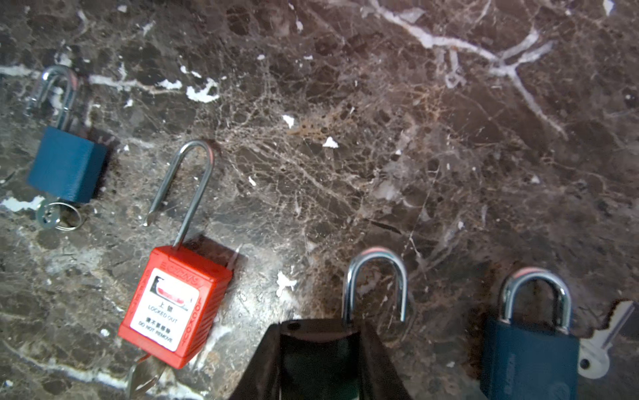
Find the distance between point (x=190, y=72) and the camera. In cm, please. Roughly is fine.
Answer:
~14 cm
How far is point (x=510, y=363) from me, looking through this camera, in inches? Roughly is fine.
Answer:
~4 in
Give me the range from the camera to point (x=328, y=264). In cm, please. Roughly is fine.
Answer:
~13 cm
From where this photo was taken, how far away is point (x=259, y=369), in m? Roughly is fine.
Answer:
~0.07 m
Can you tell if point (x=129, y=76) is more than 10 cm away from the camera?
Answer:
yes
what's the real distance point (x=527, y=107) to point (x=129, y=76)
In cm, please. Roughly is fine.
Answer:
~24 cm
